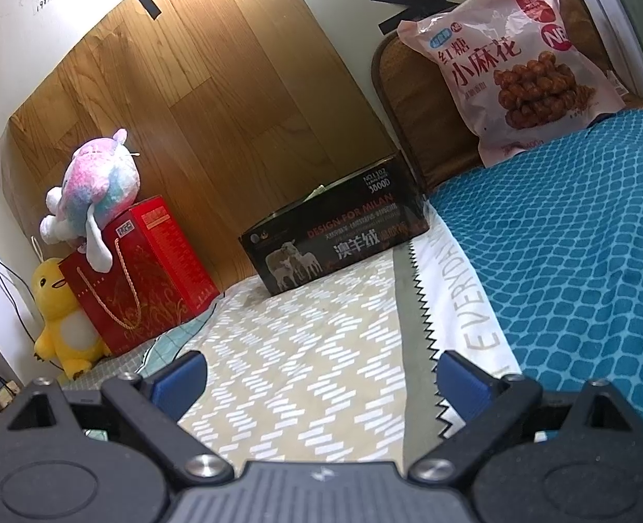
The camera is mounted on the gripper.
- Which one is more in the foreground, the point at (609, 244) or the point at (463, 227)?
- The point at (609, 244)
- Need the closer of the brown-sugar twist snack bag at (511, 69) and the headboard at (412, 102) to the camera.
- The brown-sugar twist snack bag
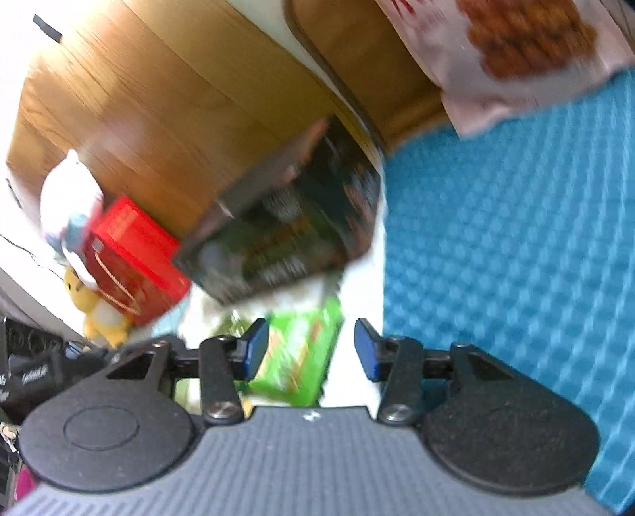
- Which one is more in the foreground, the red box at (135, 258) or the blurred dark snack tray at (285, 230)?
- The blurred dark snack tray
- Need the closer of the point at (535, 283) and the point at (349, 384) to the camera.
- The point at (535, 283)
